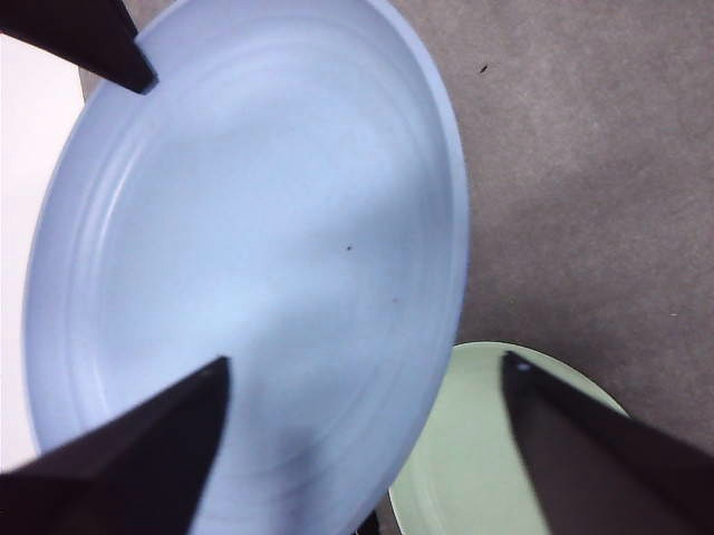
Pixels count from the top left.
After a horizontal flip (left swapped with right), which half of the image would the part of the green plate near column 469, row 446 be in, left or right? left
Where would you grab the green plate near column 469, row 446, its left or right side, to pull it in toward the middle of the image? left
